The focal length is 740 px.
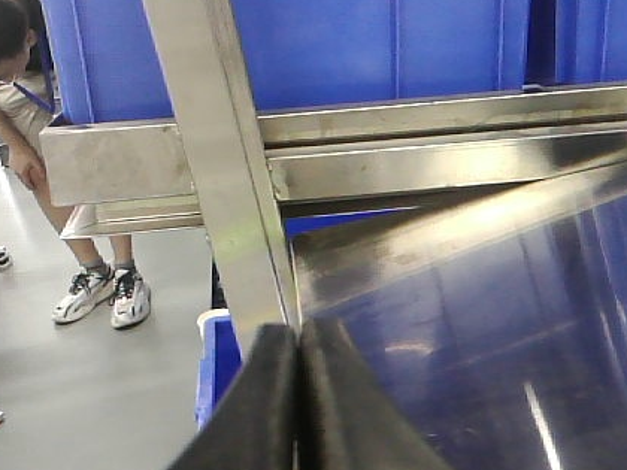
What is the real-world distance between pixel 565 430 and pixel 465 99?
38.5 centimetres

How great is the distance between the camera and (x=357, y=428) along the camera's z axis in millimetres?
86

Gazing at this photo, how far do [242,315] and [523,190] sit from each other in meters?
0.271

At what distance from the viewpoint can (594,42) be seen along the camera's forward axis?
0.708 m

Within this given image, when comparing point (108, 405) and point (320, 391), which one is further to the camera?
point (108, 405)

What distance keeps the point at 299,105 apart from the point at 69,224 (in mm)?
252

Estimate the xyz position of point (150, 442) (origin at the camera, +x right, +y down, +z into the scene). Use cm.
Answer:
(-36.6, 46.3, 168.5)

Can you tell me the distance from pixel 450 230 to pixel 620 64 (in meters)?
0.274

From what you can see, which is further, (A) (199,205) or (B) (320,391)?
(A) (199,205)

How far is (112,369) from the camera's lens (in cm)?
197.3

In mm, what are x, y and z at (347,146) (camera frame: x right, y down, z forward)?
(31, -82, 680)

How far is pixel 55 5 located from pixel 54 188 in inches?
6.79

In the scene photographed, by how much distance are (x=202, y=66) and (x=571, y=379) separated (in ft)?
1.158

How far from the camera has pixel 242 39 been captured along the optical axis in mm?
651

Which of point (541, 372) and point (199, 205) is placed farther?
point (199, 205)

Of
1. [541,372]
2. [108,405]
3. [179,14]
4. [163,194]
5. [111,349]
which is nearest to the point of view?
[541,372]

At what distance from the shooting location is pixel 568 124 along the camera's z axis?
2.277 feet

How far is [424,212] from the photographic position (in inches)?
25.63

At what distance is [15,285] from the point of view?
105.15 inches

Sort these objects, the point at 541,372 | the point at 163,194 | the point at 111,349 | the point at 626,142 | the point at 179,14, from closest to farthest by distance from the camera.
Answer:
the point at 541,372 → the point at 179,14 → the point at 626,142 → the point at 163,194 → the point at 111,349

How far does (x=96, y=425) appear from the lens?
1770mm

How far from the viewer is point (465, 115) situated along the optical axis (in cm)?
68.9

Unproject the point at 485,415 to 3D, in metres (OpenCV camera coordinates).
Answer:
(0.089, 0.093, 0.394)
